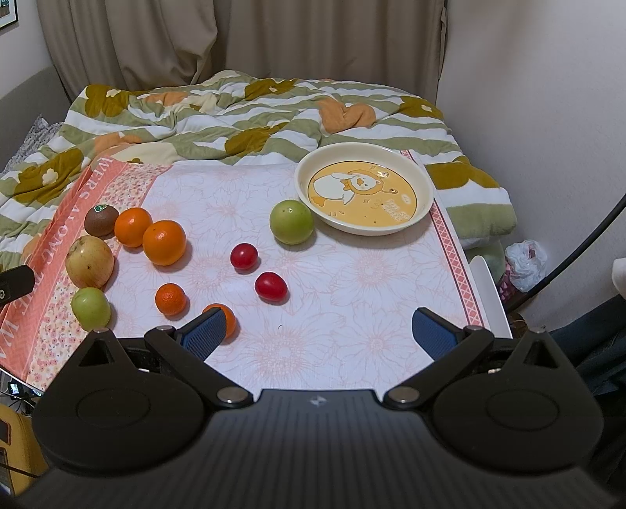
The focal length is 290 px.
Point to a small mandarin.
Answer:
[229,318]

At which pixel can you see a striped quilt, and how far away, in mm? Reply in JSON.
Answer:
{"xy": [235, 118], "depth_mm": 975}

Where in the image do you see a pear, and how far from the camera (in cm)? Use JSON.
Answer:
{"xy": [89, 261], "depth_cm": 28.0}

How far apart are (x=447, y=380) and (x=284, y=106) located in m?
1.119

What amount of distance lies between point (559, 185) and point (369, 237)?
65.9 cm

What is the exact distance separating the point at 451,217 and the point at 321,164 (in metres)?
0.322

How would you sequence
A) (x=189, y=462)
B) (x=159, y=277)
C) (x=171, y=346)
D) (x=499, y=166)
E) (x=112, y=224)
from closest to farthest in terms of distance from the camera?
(x=189, y=462)
(x=171, y=346)
(x=159, y=277)
(x=112, y=224)
(x=499, y=166)

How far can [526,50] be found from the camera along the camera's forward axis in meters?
0.593

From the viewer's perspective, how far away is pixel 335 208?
16.03 inches

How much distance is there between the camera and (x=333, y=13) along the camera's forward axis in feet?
3.579

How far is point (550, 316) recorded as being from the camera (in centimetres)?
62.7

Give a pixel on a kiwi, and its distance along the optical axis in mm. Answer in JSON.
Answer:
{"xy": [101, 220], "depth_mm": 349}

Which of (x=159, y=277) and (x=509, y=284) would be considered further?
(x=509, y=284)

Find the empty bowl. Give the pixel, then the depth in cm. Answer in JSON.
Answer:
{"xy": [423, 188], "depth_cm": 41.7}

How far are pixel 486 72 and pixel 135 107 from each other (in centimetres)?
137.7

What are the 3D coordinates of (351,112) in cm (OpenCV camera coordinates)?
(12.5, -45.4, 96.4)

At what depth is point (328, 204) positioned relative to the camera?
410mm

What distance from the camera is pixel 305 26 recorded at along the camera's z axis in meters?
1.161

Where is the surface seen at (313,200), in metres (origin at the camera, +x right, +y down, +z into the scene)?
(-0.004, -0.057, 0.416)

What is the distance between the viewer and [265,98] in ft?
3.570

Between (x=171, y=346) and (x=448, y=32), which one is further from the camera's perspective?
(x=448, y=32)

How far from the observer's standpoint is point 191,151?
81.3 cm
